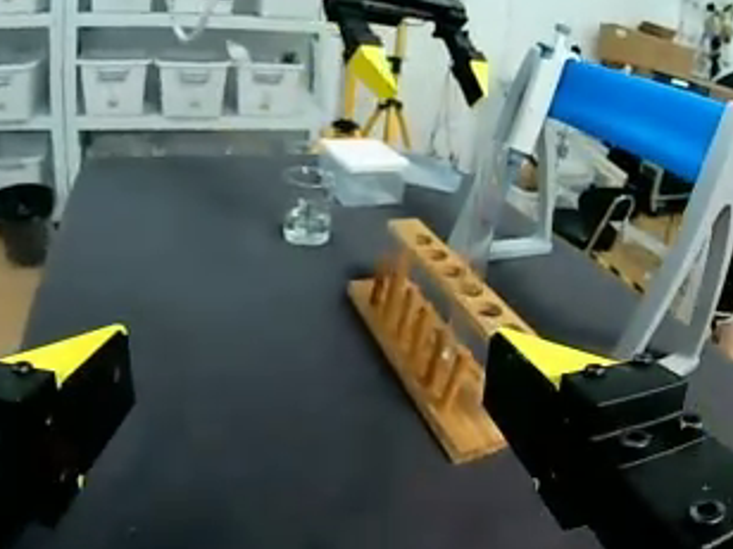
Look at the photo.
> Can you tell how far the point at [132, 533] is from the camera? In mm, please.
258 millimeters
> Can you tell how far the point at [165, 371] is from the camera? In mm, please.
390 millimeters
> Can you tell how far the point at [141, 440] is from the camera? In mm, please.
324 millimeters
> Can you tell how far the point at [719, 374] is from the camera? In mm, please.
444 millimeters
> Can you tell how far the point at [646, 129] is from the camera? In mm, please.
383 millimeters
